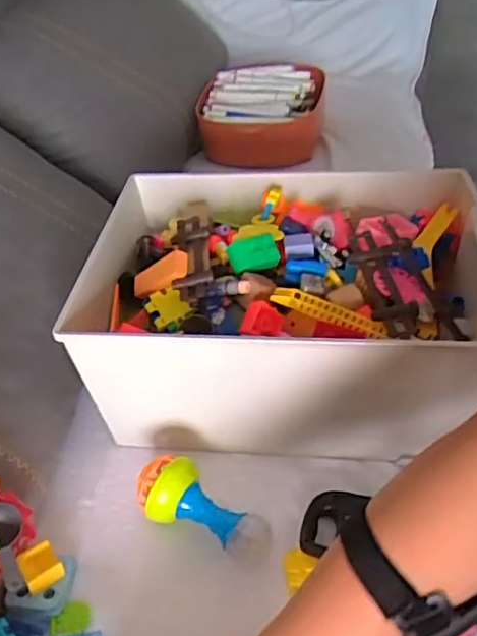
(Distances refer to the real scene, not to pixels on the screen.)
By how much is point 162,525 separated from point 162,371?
0.14 metres

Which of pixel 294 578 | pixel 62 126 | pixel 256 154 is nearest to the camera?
pixel 294 578

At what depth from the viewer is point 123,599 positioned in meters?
0.54

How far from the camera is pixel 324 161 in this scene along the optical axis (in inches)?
47.64

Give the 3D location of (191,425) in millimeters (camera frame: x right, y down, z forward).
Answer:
(-48, 109, 625)

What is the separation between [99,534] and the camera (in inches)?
23.03

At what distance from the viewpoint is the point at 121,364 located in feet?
1.86

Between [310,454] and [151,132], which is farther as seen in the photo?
[151,132]

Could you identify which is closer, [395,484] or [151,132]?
[395,484]

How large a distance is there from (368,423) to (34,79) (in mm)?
742

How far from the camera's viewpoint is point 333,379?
1.789 ft

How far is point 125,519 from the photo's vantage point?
601 mm

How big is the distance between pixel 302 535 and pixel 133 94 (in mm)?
782

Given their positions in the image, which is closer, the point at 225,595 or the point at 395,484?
the point at 395,484

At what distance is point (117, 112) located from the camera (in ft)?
3.40

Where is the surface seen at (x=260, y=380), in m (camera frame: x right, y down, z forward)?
(0.020, 0.056, 0.558)

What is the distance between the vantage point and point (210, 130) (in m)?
1.09

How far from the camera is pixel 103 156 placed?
1043 mm

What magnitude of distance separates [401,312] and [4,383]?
0.38 metres

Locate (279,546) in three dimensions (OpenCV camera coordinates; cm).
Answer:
(3.6, 20.3, 55.2)

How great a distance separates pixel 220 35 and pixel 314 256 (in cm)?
102.7

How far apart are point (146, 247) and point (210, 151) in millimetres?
477

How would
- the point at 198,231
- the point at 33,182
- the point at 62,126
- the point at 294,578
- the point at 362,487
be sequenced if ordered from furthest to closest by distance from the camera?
the point at 62,126 → the point at 33,182 → the point at 198,231 → the point at 362,487 → the point at 294,578
